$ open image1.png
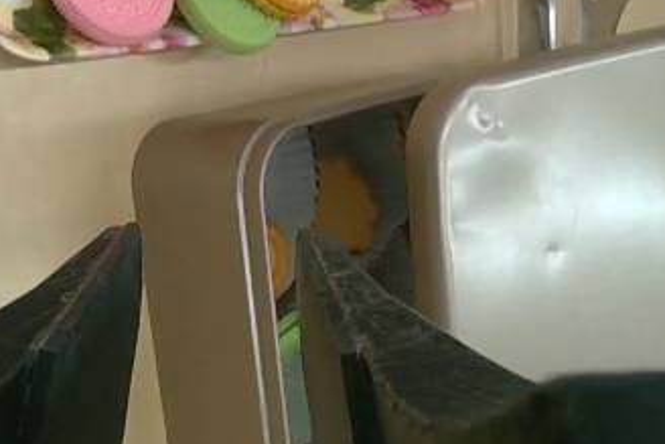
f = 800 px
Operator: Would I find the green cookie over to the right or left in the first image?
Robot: Left.
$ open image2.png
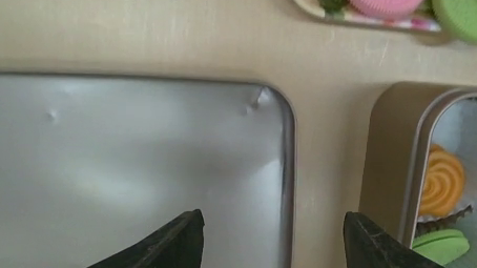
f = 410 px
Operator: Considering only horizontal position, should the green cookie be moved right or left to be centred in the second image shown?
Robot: Left.
